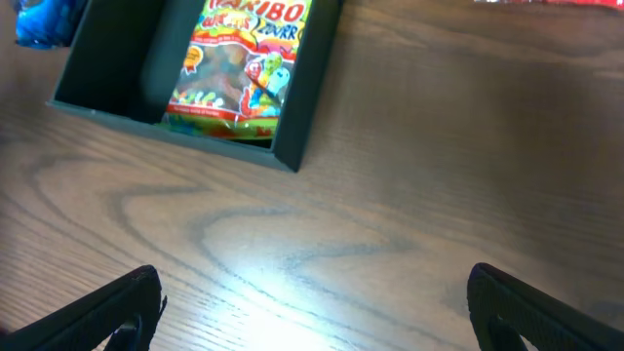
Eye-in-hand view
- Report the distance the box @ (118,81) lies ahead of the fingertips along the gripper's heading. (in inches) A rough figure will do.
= 10
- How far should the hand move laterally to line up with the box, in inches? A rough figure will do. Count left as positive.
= +7
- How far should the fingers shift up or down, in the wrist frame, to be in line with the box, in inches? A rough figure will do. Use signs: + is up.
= +1
